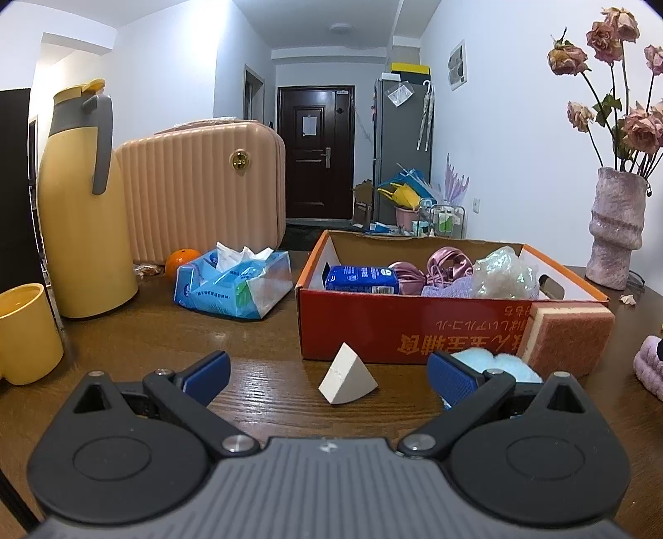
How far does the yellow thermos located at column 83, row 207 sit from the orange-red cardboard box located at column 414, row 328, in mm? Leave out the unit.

387

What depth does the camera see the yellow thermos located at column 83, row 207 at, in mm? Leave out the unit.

277

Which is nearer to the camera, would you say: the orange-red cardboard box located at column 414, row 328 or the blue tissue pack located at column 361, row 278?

orange-red cardboard box

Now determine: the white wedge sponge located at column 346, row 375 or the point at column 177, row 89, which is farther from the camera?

point at column 177, row 89

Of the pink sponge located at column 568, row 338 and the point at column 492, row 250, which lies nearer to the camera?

pink sponge located at column 568, row 338

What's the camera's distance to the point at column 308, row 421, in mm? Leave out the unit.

205

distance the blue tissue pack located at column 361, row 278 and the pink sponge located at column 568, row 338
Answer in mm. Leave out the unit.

209

